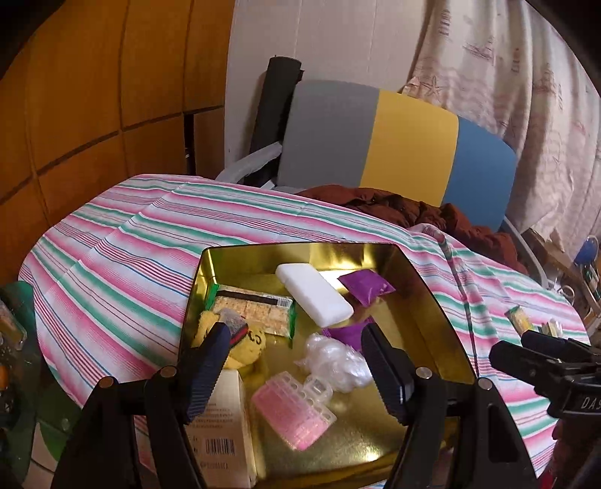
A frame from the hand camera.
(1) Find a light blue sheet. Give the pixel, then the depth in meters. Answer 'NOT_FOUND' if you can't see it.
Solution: NOT_FOUND
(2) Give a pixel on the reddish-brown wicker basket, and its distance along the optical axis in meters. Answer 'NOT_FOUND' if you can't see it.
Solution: NOT_FOUND
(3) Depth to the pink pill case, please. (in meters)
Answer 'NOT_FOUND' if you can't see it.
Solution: Approximately 0.151 metres
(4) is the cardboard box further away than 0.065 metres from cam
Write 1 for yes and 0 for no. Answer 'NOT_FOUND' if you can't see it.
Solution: 1
